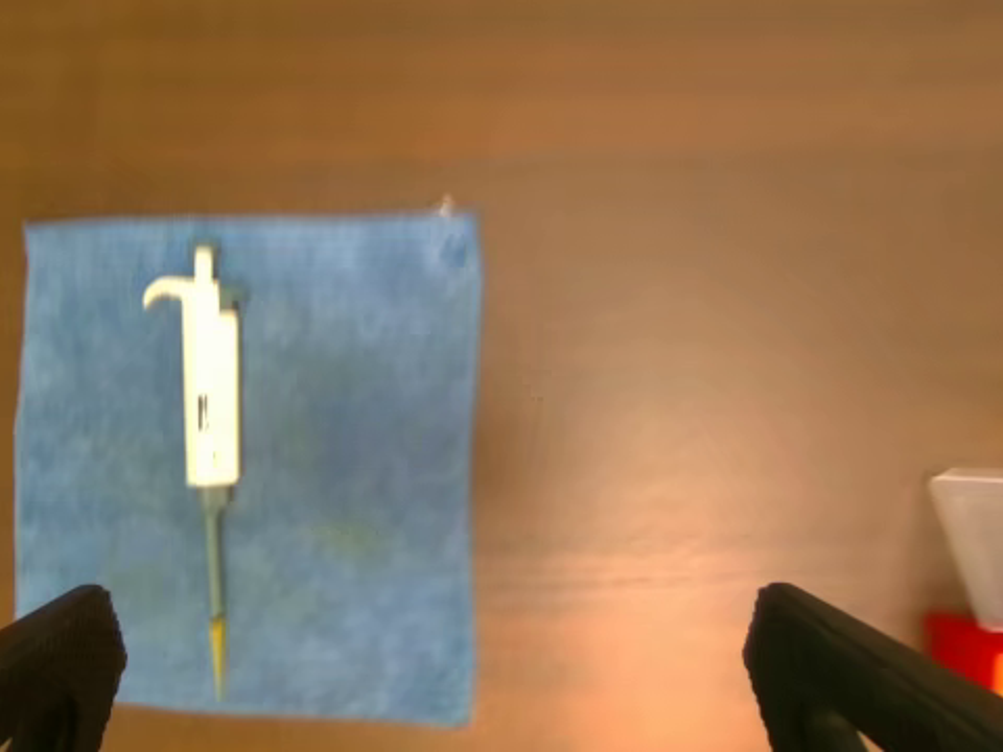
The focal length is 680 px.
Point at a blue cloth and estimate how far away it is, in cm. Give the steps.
Pixel: (350, 544)
Endpoints: (241, 712), (250, 221)
Apparent span = √((250 − 241)² + (712 − 221)²) = 491 px
Physical span ≈ 29.5 cm
Depth = focal length × physical span / apparent span = 680 × 29.5 / 491 = 40.9 cm
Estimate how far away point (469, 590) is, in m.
0.395
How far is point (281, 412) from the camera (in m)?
0.404
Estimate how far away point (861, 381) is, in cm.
37.9
